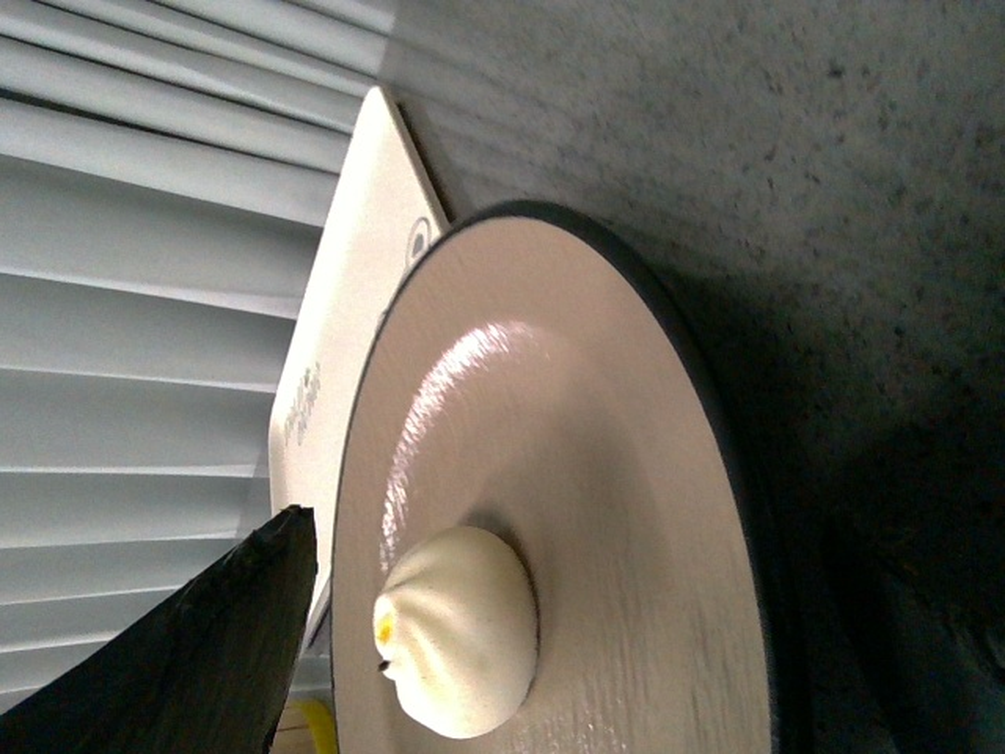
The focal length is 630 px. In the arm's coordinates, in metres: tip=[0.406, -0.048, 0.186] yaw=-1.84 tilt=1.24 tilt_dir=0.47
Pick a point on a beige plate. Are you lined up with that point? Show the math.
Beige plate: at (528, 407)
Spot straight below the gripper: (688, 529)
Offset right in the image ≈ -0.082 m
Offset up in the image ≈ 0.040 m
Image right, in the arm's axes = (cos(yaw), sin(yaw)) = (cos(-1.84), sin(-1.84)) = (-0.266, -0.964)
Image up, in the arm's axes = (-sin(yaw), cos(yaw)) = (0.964, -0.266)
Move = offset right · image right + offset up · image up = -0.082 · (-0.266, -0.964) + 0.040 · (0.964, -0.266) = (0.060, 0.068) m
Target = tip + move = (0.406, -0.048) + (0.060, 0.068) = (0.466, 0.020) m
Length of the move = √(0.060² + 0.068²) = 0.091 m
Lined up (within 0.02 m)? 0.091 ≥ 0.02, so no
